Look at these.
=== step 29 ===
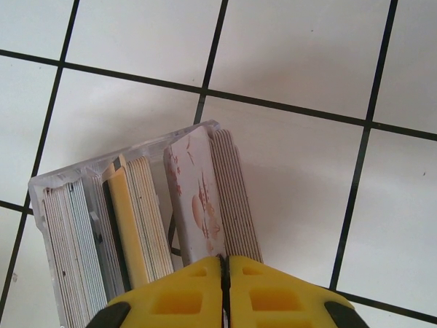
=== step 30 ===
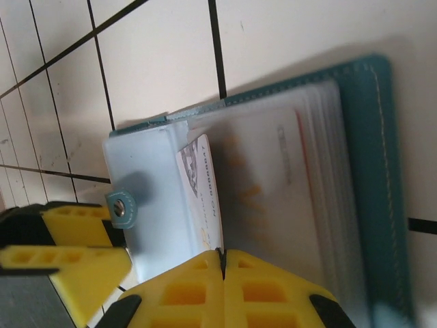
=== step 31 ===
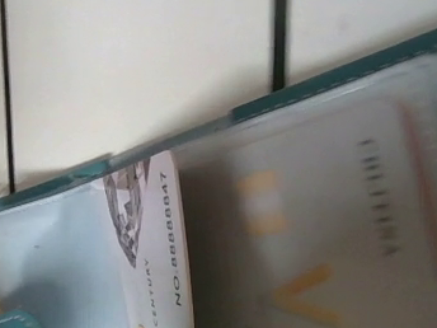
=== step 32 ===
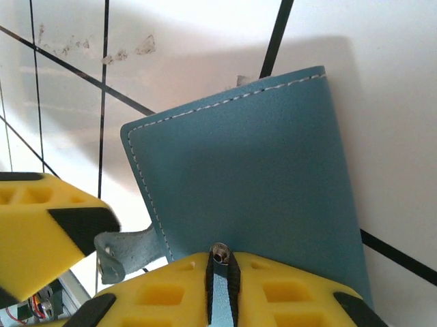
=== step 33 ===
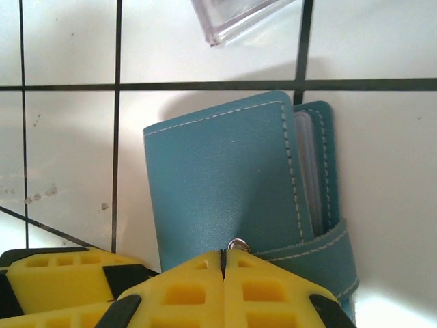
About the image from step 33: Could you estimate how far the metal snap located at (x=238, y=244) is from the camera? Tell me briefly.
3.9 inches.
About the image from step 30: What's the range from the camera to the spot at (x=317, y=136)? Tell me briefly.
I'd estimate 3.4 inches.
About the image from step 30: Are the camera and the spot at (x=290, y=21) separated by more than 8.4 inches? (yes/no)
no
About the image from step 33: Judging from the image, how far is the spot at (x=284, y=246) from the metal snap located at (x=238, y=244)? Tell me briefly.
My estimate is 0.7 inches.
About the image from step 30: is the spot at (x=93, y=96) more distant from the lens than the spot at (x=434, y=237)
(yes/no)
yes
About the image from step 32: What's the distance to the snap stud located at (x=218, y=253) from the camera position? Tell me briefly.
3.5 inches or so.
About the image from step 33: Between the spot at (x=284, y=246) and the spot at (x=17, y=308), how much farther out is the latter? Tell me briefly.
Roughly 1.1 inches.
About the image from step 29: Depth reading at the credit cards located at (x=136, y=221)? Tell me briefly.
That's 4.6 inches.
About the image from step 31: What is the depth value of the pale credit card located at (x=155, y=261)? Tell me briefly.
4.0 inches or so.
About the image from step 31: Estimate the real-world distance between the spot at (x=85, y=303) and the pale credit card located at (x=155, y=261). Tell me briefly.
Somewhere around 1.7 inches.
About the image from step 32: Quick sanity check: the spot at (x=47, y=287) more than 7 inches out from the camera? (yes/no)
yes
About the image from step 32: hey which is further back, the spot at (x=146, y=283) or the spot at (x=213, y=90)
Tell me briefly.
The spot at (x=213, y=90) sits farther back.
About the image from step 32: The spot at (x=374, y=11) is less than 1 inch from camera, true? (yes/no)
no
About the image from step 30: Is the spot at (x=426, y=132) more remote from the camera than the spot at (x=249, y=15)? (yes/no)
no
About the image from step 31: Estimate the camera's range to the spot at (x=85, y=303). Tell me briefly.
Depth: 5.3 inches.
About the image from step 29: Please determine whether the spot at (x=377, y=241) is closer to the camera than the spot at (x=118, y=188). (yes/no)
no
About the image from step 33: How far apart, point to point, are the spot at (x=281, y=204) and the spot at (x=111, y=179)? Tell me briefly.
It comes to 4.3 inches.
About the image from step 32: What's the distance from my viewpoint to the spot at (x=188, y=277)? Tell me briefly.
Depth: 2.8 inches.
